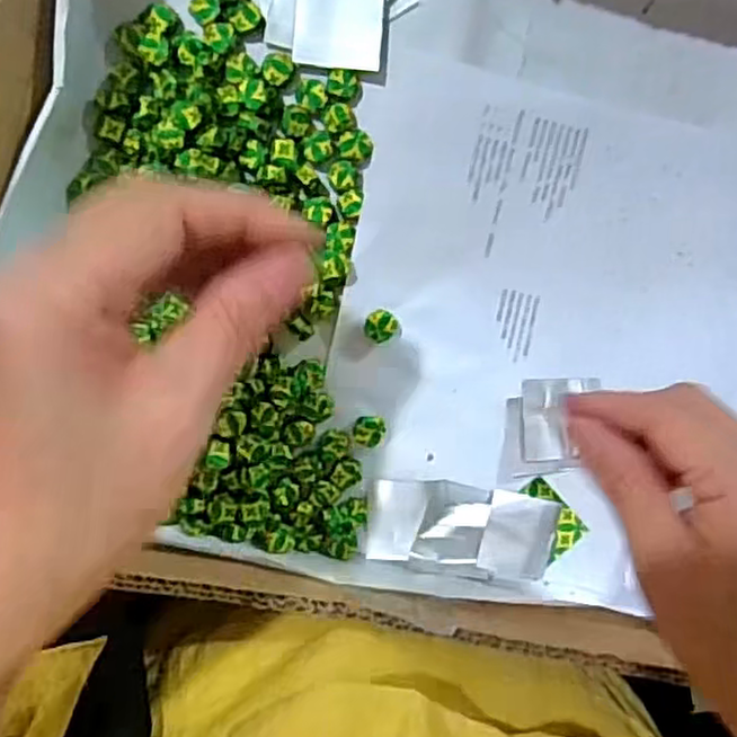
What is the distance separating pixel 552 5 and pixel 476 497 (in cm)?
21.1

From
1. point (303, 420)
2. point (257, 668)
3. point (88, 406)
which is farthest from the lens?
point (303, 420)

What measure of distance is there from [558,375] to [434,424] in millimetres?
58

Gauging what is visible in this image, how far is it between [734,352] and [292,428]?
195 millimetres

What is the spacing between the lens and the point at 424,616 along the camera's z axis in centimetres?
29.5

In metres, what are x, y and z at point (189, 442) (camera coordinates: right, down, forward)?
(-0.044, 0.018, 0.202)

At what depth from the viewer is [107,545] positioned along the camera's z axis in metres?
0.195

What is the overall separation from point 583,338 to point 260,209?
6.91 inches

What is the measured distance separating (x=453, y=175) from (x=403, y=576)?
0.171m

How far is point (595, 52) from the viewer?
1.030 feet

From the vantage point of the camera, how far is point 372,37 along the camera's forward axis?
0.295 meters

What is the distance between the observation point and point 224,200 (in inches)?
8.04

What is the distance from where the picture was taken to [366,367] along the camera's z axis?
0.324m

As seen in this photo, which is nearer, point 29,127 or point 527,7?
point 29,127

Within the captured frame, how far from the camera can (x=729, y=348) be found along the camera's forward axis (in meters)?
0.331

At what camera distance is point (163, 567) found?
0.285 m

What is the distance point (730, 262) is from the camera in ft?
1.074

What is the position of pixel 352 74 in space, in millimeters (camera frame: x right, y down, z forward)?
(-6, -116, 299)

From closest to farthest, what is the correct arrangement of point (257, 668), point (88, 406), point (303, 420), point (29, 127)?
1. point (88, 406)
2. point (29, 127)
3. point (257, 668)
4. point (303, 420)

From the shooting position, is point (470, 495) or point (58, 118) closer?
point (58, 118)

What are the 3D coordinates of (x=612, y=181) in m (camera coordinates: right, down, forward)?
(0.106, -0.081, 0.323)

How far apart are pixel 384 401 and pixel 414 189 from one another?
8.9cm

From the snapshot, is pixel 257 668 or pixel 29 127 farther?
pixel 257 668
